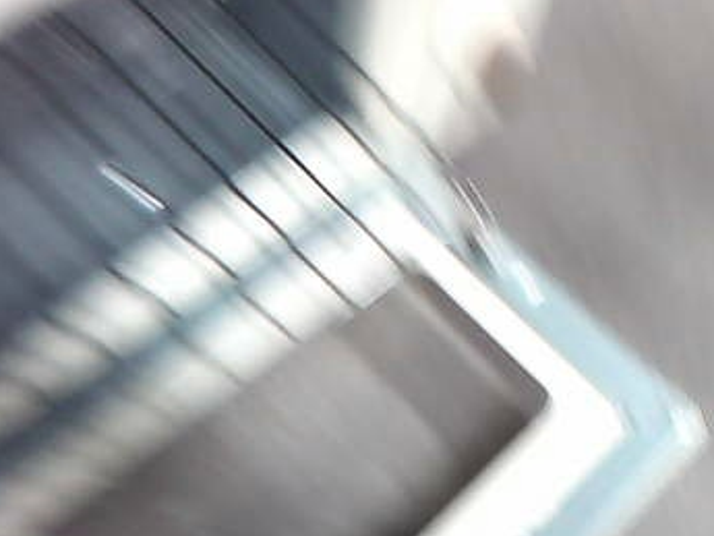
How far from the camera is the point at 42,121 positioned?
388mm

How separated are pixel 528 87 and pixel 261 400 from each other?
0.679 feet

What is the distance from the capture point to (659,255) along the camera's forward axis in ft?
1.376

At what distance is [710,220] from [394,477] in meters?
0.199

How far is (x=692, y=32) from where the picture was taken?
49.0 cm

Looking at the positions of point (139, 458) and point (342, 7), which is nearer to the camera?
point (342, 7)

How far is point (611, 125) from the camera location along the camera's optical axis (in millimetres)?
455

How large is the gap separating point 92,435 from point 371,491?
0.104 meters

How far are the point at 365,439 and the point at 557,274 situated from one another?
11.7 cm

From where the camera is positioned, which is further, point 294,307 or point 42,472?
point 294,307

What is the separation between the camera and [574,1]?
49.2 cm

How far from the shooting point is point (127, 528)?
34.1 cm

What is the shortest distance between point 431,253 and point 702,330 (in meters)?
0.125

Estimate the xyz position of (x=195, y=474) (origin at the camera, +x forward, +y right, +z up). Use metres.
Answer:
(0.352, -0.059, -0.077)

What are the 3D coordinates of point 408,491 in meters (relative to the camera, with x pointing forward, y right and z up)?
(0.354, 0.019, -0.086)

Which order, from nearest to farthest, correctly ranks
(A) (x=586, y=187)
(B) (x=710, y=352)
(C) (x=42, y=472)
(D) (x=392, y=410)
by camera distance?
(C) (x=42, y=472) → (D) (x=392, y=410) → (B) (x=710, y=352) → (A) (x=586, y=187)

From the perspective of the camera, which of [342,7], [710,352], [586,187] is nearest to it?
[342,7]

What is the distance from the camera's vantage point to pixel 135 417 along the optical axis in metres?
0.361

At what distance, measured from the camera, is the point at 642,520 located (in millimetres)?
356

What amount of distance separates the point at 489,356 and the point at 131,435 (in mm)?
143

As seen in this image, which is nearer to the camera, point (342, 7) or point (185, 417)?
point (342, 7)

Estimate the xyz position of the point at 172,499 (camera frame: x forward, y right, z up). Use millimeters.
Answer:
(347, -67, -85)

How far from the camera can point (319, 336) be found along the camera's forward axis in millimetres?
384
